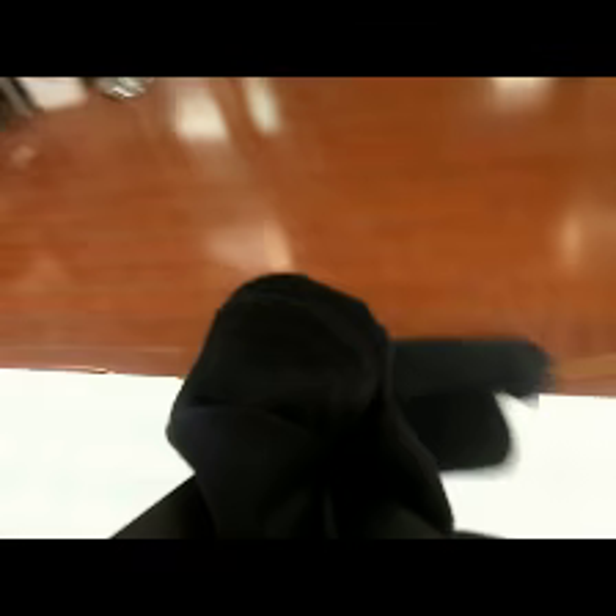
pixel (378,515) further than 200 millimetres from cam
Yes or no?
No.

